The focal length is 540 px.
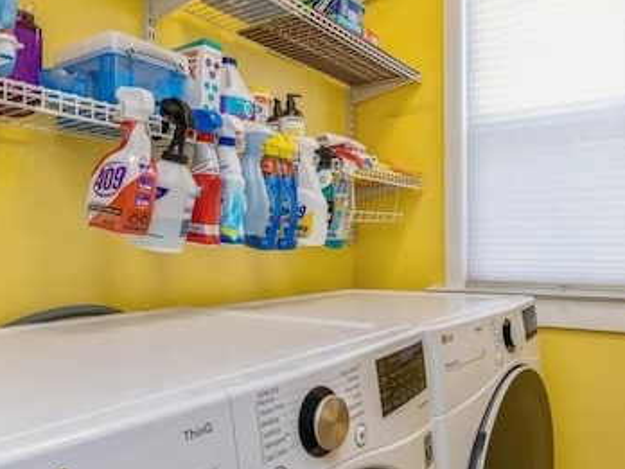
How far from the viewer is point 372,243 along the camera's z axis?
6.59 ft

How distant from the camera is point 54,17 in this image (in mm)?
1223

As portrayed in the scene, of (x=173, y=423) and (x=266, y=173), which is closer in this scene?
(x=173, y=423)

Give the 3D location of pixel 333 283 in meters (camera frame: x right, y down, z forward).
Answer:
(0.08, 0.18, 1.96)

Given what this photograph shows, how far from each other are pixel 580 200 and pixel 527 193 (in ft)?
0.55

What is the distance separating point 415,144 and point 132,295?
1.07 meters

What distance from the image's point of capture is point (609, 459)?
142 centimetres

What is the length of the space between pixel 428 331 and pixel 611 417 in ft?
3.11

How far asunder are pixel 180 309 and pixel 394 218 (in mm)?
886

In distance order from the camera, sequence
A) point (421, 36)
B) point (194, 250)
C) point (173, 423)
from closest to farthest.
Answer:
point (173, 423)
point (194, 250)
point (421, 36)

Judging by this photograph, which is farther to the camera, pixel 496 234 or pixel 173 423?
pixel 496 234

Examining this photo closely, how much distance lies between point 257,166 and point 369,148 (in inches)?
34.1

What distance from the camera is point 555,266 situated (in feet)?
5.12

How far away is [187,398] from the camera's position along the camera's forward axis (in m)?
0.52

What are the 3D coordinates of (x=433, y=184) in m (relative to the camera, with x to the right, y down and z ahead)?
(0.43, -0.17, 1.84)

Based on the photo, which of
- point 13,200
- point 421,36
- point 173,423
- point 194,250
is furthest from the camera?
point 421,36

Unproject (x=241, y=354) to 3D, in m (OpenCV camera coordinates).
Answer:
(-0.09, 0.16, 0.73)

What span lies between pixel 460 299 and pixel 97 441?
115cm

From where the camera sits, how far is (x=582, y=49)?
1542 mm

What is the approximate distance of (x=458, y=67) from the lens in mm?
1783

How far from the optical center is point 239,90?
4.19ft

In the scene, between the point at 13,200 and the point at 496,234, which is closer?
the point at 13,200

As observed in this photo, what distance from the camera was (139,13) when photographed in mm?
1390
